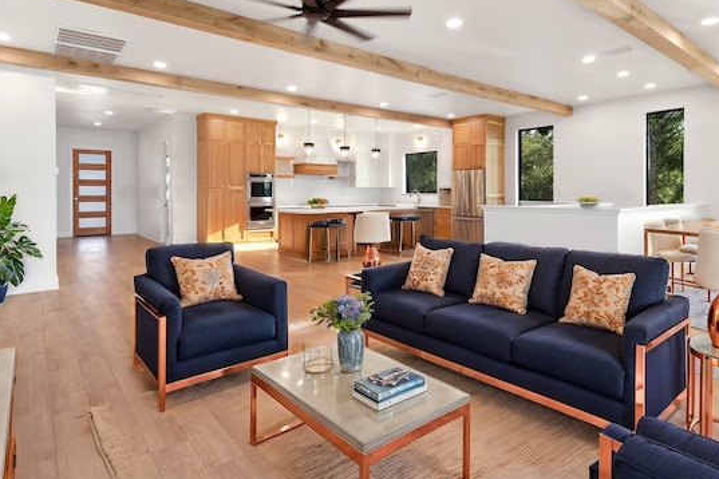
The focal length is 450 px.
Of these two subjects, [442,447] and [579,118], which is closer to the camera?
[442,447]

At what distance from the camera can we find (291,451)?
7.44 ft

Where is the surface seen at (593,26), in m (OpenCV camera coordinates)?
(2.28, -2.08, 4.43)

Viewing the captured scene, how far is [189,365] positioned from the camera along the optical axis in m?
2.76

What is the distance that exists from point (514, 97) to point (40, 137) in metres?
6.71

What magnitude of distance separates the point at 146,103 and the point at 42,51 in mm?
3176

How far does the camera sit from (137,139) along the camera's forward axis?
1227 centimetres

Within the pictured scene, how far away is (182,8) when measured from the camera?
12.4 feet

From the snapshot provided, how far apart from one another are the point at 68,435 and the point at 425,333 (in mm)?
2143

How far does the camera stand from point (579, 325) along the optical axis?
8.91 ft

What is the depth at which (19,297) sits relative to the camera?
5.31 meters

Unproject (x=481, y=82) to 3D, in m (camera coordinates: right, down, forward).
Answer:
(1.80, -2.33, 6.72)

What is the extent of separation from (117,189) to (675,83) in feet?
40.9

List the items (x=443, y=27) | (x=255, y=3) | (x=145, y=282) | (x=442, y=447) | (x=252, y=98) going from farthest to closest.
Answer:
(x=252, y=98), (x=443, y=27), (x=255, y=3), (x=145, y=282), (x=442, y=447)

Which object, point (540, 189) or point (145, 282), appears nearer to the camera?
point (145, 282)

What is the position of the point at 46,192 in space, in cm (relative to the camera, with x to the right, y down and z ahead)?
(-386, -59, 560)

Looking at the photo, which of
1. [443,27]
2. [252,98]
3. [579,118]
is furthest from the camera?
[579,118]

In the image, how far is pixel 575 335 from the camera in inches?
100

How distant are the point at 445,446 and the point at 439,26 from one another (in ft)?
12.5

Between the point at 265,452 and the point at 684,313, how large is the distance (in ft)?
7.81

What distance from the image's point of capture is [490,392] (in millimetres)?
2884

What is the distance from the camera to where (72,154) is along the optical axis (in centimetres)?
1142

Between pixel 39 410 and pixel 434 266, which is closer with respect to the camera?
pixel 39 410
